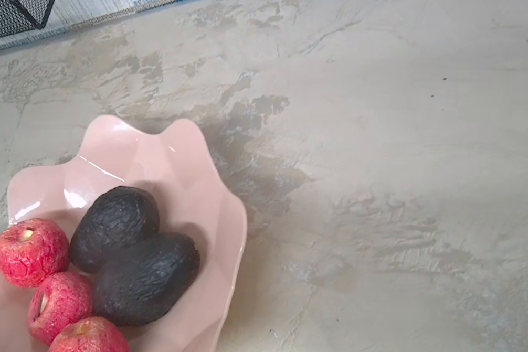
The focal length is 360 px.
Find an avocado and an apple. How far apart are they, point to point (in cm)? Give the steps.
Avocado: at (119, 222), depth ~ 27.9 cm
Apple: at (32, 245), depth ~ 28.1 cm
Gap in the image plane ~ 7.2 cm
Depth gap = 28.1 - 27.9 = 0.2 cm
Straight-line distance = sqrt(gap in the image plane**2 + depth gap**2) = sqrt(7.2**2 + 0.2**2) = 7.2 cm
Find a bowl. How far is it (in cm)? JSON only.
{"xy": [165, 162], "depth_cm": 31.7}
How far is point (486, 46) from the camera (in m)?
0.300
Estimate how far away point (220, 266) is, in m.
0.255
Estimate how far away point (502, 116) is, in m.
0.272
